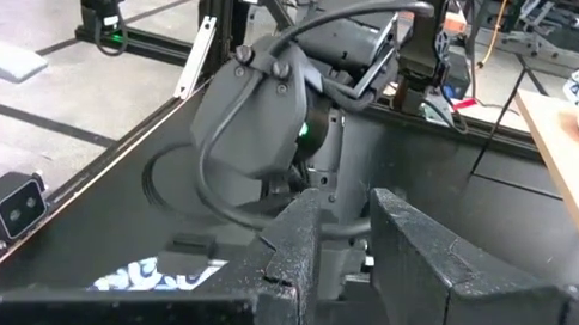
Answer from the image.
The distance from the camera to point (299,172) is 0.26 meters.
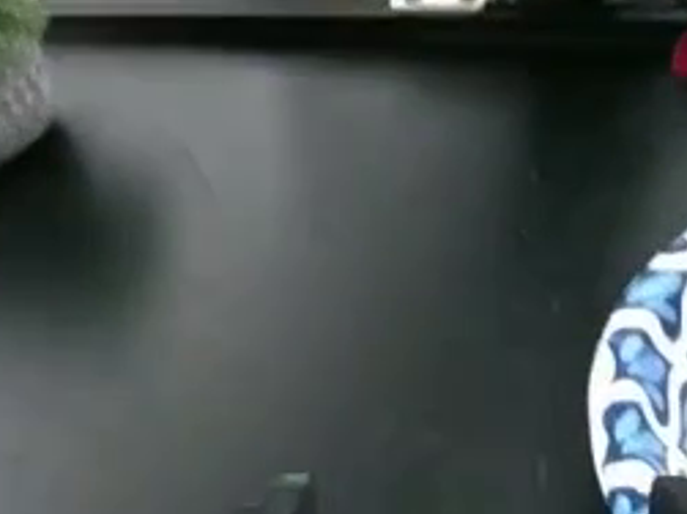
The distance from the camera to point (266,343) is 0.35 meters.
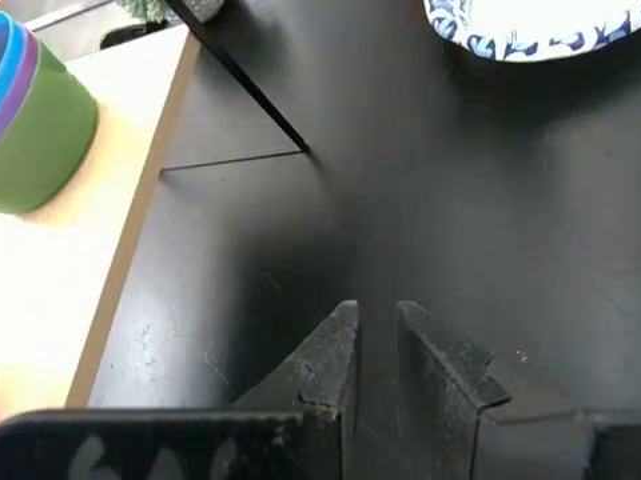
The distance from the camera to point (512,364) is 0.26 meters.
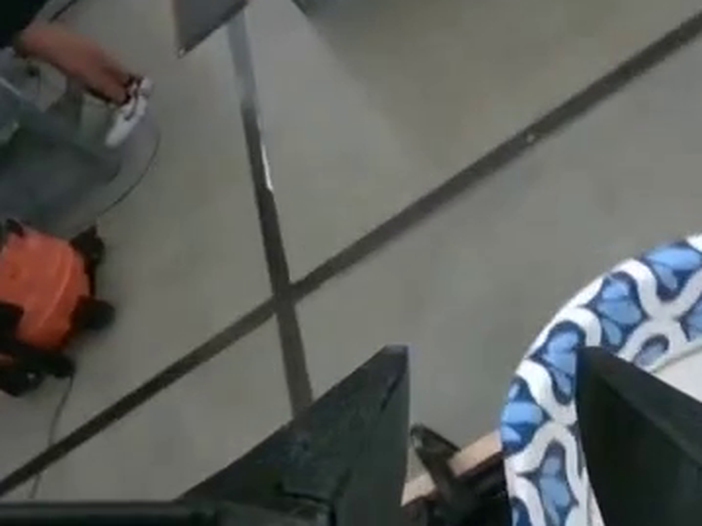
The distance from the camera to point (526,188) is 1.62 meters.
